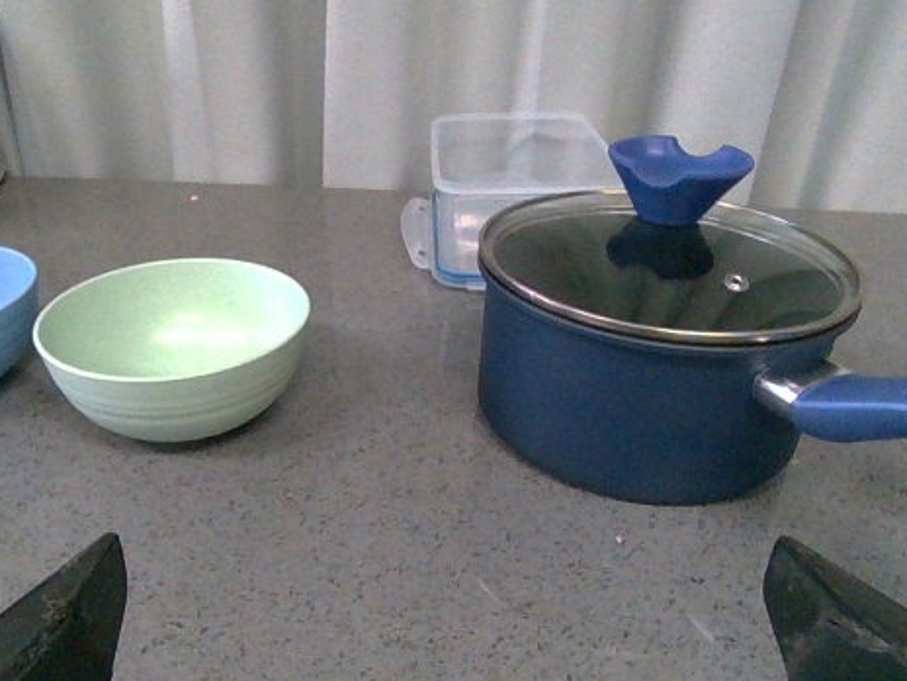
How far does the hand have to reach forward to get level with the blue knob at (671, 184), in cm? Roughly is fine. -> 25 centimeters
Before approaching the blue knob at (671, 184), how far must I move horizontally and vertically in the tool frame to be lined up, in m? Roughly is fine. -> right by 0.12 meters, down by 0.02 meters
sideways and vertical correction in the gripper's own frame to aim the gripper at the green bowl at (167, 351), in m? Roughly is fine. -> left by 0.12 meters, down by 0.14 meters
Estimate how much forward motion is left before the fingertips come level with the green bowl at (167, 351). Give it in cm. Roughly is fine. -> 31 centimeters
